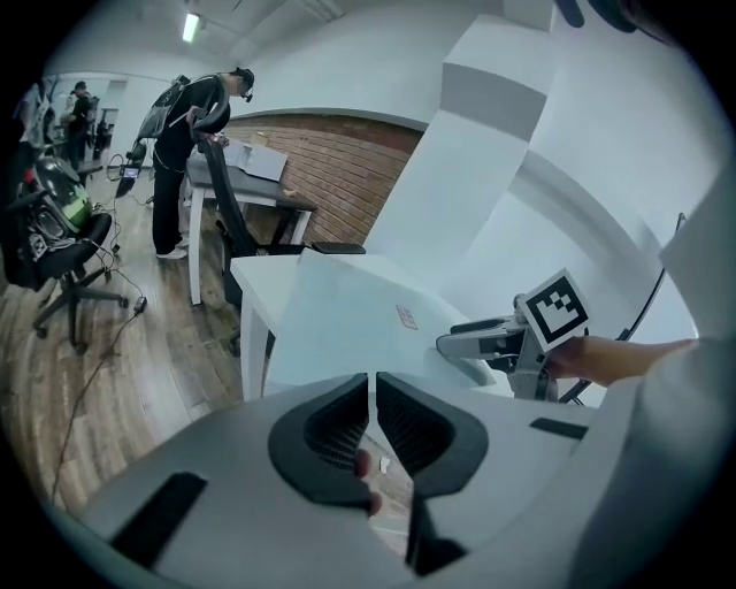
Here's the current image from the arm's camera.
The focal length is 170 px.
quick check: the brick wall seen at (344, 174) or point (404, 232) closer to cam? Answer: point (404, 232)
Compute the depth of point (269, 237) in camera coordinates. In meters, please. Roughly is fine. Number only. Answer: 1.49
What is the depth value of point (431, 368) in meters? Roughly is fine. Number only. Answer: 0.18
Can you tell how much farther the camera is from point (362, 198) than from point (488, 292) in meters? Roughly is fine. Number only. Answer: 0.24
Give me the range from the camera to point (493, 234). In meters, please. Roughly is fine. Number only. Answer: 0.68
How far does the camera sit from point (407, 171) in meters? Roughly is fine. Number only. Answer: 0.65
